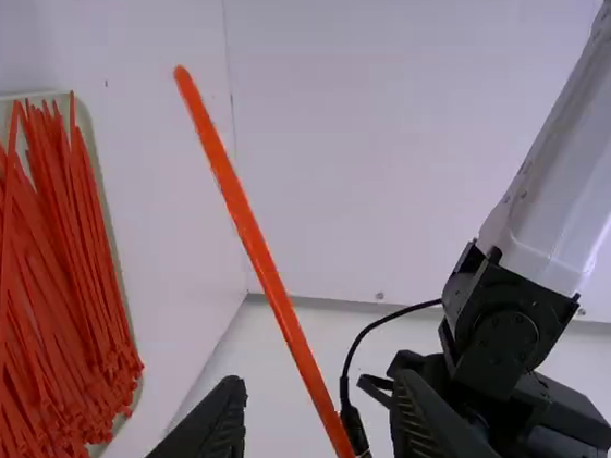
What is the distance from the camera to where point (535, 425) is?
0.863 ft

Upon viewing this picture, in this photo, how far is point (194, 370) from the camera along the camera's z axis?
0.727 metres

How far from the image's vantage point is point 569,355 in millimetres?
856

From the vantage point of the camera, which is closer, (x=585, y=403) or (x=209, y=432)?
(x=209, y=432)

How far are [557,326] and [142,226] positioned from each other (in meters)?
0.468

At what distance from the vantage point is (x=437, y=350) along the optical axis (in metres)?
0.850

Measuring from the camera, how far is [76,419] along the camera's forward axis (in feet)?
1.351

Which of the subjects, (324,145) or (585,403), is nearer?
(585,403)

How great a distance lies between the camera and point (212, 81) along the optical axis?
732 mm

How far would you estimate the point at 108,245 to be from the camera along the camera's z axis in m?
0.465

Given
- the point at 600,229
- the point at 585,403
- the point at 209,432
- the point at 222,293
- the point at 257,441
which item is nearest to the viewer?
the point at 209,432

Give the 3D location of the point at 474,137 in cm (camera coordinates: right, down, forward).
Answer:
(30.7, -16.6, 76.9)

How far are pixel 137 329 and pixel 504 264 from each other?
46.2cm

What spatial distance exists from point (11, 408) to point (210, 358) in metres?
0.493

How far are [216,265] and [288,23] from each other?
0.448 m

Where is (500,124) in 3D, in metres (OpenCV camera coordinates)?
(0.348, -0.187, 0.754)

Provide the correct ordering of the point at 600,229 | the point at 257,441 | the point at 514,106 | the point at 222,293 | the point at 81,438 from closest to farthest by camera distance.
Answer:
the point at 600,229 → the point at 81,438 → the point at 257,441 → the point at 514,106 → the point at 222,293

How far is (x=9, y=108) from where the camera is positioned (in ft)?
1.117

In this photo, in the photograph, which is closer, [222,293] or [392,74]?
[392,74]

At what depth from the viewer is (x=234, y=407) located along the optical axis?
0.084 m

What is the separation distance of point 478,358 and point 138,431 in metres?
0.489

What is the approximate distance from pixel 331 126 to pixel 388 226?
0.230 metres

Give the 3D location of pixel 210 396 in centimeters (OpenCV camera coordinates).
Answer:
(-1.8, 3.2, 8.0)
